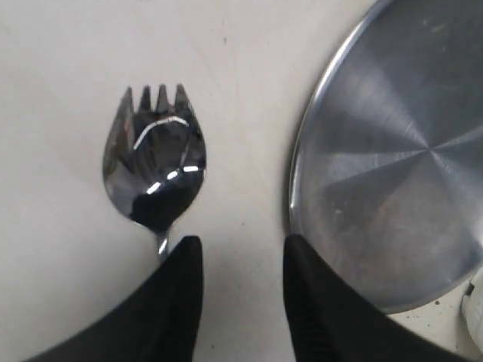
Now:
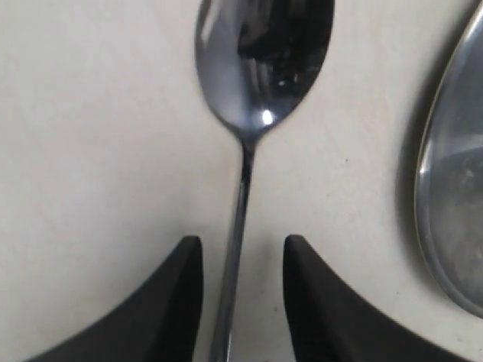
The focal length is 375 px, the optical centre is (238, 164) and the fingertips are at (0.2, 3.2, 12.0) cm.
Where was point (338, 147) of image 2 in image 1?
[233, 216]
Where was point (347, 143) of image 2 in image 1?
[240, 213]
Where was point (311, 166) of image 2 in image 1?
[216, 234]
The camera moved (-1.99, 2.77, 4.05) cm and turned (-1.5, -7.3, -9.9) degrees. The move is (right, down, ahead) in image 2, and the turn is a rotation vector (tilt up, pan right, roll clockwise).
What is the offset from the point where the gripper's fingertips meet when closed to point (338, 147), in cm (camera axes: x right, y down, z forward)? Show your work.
In image 1: (233, 216)
Lens distortion: small
With the camera's turn undone = (233, 216) rotated by (1.5, 7.3, 9.9) degrees = (273, 209)
Shift in x = 273 - 338 = -65 px
Pixels from centre = 273 - 238 = 35 px
Depth = (focal length * move right - pixels from centre * move ahead) / shift = (375 * (-1.99) - 35 * 4.05) / (-65) = (-746.25 - 141.75) / (-65) = -888 / (-65) = 13.7 cm
Right of the camera = (x - centre x) * depth / focal length = (338 - 238) * 13.7 / 375 = 3.7 cm
Down from the camera = (y - centre y) * depth / focal length = (147 - 164) * 13.7 / 375 = -0.6 cm
Offset = (right, down, depth) - fingertips = (3.7, -0.6, 13.7) - (0.2, 3.2, 12.0) = (3.5, -3.8, 1.7) cm
Is that point where the fingertips would close? no
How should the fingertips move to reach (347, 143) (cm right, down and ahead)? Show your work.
In image 1: (240, 213)
Lens distortion: small
With the camera's turn undone = (240, 213) rotated by (1.5, 7.3, 9.9) degrees = (280, 207)
Shift in x = 280 - 347 = -67 px
Pixels from centre = 280 - 238 = 42 px
Depth = (focal length * move right - pixels from centre * move ahead) / shift = (375 * (-1.99) - 42 * 4.05) / (-67) = (-746.25 - 170.1) / (-67) = -916.35 / (-67) = 13.7 cm
Right of the camera = (x - centre x) * depth / focal length = (347 - 238) * 13.7 / 375 = 4.0 cm
Down from the camera = (y - centre y) * depth / focal length = (143 - 164) * 13.7 / 375 = -0.8 cm
Offset = (right, down, depth) - fingertips = (4.0, -0.8, 13.7) - (0.2, 3.2, 12.0) = (3.8, -4.0, 1.7) cm
Is that point where the fingertips would close? no
